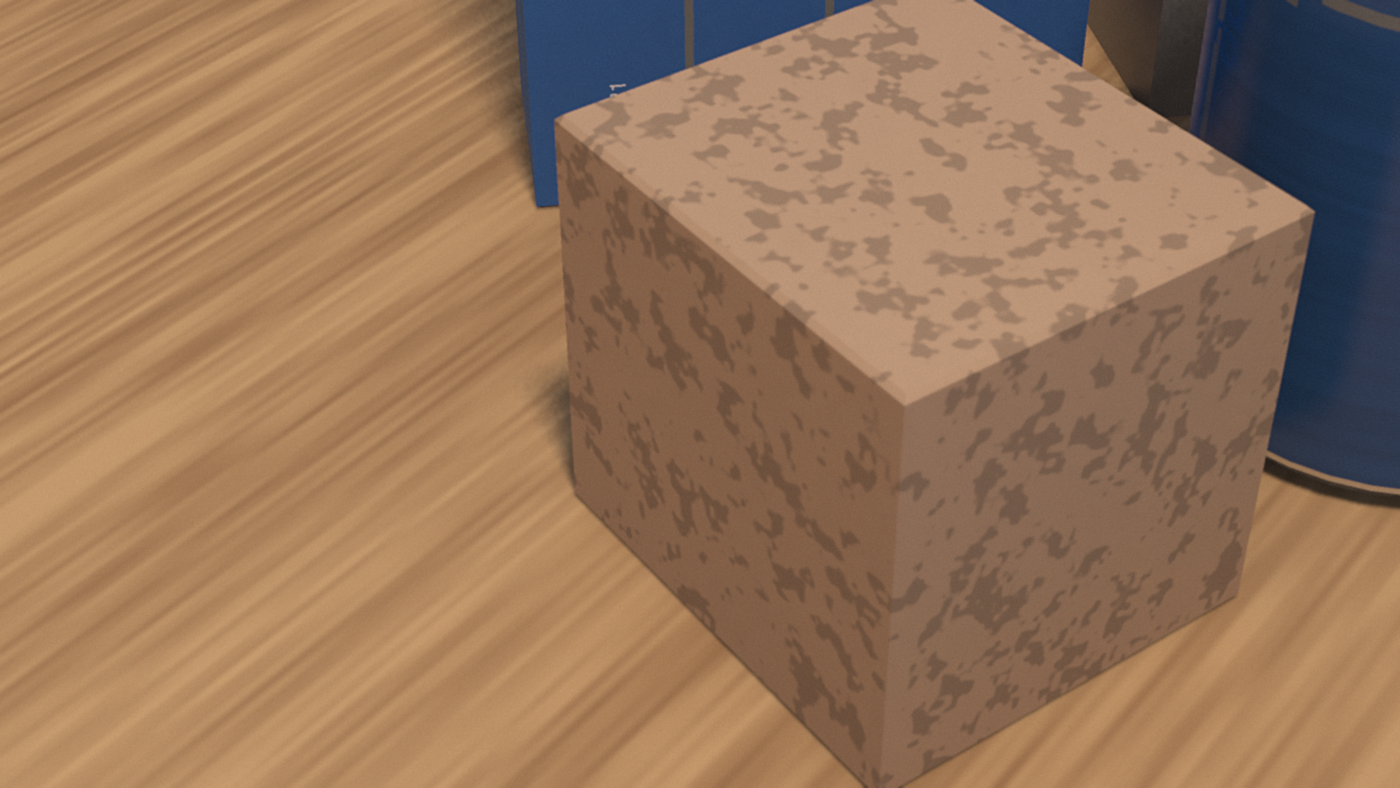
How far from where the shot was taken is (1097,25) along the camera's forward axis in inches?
16.06

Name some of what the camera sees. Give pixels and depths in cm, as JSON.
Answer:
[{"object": "box", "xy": [920, 365], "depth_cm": 23.4}]

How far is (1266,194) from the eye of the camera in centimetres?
25.8

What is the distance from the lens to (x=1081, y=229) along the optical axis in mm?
253

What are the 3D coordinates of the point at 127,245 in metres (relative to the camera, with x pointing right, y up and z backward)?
(-0.092, 0.024, -0.361)

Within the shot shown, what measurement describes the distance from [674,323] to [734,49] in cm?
9.8

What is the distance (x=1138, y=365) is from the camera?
0.252 metres

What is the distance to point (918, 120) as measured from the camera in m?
0.271

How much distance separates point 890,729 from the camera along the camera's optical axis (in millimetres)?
262

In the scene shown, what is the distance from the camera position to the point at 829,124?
271 mm

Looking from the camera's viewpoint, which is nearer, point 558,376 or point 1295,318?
point 1295,318

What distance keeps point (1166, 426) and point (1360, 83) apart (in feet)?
0.164

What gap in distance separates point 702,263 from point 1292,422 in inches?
3.82

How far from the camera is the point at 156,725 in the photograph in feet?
0.918

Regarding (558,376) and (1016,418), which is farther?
(558,376)

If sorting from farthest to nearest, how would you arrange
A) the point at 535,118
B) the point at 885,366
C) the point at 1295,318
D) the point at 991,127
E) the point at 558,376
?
1. the point at 535,118
2. the point at 558,376
3. the point at 1295,318
4. the point at 991,127
5. the point at 885,366

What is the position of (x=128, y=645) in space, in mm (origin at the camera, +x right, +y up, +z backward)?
(-74, -33, -291)

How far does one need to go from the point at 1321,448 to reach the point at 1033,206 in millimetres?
73
